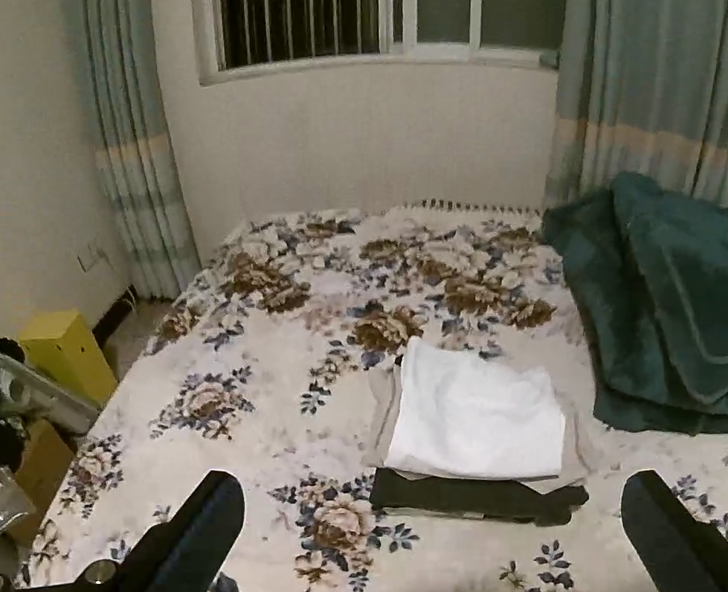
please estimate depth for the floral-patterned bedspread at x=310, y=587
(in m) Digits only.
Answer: 0.56
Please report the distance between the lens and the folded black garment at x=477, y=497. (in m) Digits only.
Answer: 0.57
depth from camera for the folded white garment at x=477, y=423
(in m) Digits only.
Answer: 0.56
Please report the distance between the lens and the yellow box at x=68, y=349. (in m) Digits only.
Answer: 1.38
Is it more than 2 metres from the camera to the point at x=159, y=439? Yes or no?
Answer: no
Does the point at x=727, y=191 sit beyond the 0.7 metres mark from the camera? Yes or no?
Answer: yes
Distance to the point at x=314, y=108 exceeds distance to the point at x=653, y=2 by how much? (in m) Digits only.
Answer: 0.57
